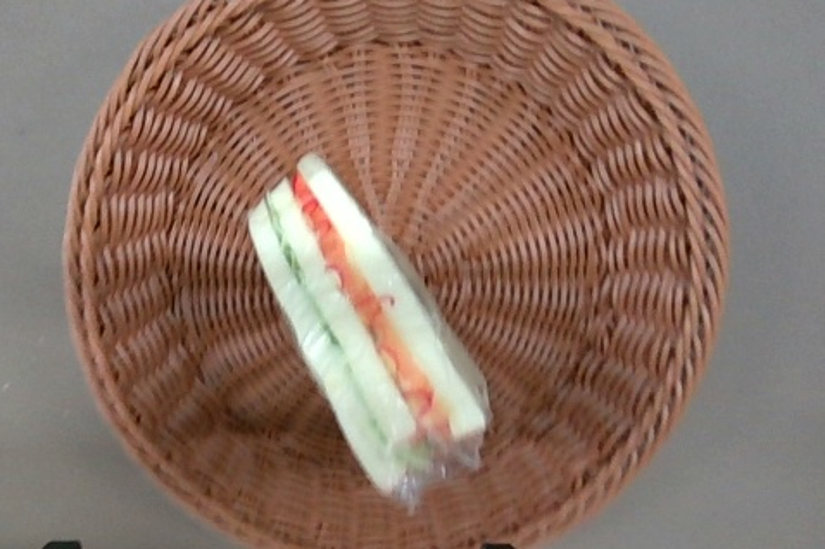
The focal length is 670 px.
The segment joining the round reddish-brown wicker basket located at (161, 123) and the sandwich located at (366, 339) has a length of 13.6 cm.
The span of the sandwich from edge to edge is 5.4 cm.
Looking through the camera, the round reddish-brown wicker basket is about 29.5 cm away.
